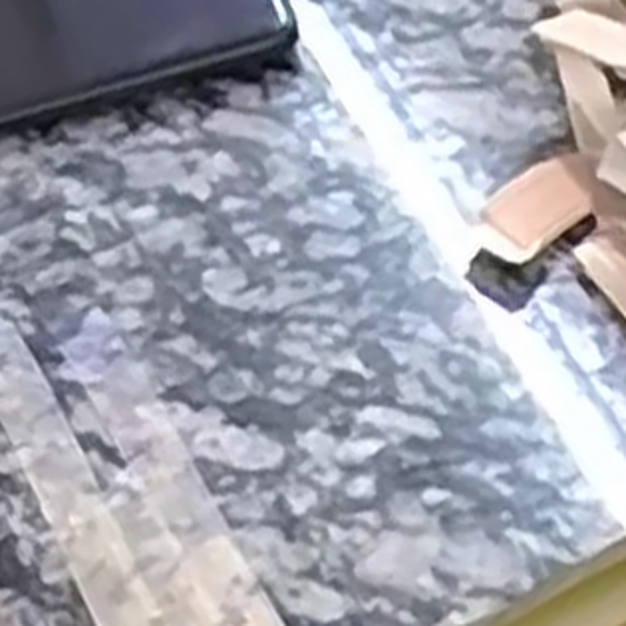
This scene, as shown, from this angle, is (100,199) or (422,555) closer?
(422,555)

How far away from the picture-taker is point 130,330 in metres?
0.42

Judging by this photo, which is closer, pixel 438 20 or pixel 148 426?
pixel 148 426

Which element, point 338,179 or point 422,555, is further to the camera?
point 338,179

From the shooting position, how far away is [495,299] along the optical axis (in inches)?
16.85

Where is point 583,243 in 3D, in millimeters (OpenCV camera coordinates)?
(73, -19, 427)

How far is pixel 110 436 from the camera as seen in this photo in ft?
1.34

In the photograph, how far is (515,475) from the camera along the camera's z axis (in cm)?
39.7

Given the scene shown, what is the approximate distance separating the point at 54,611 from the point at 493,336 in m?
0.13

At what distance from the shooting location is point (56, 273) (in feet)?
1.42

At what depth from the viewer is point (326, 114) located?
457mm

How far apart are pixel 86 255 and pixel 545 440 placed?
5.24 inches

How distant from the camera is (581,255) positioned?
16.83 inches

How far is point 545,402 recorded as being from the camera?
16.09 inches

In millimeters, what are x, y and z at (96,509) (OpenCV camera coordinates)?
(-53, 48, 397)

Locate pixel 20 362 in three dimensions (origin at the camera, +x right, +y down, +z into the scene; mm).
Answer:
(-76, 13, 419)

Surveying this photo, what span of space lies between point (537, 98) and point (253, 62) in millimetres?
83

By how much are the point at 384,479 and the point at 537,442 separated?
0.04 meters

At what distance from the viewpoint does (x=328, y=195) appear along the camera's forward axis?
442 millimetres

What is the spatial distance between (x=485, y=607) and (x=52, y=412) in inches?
4.72

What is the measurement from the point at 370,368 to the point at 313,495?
0.123ft
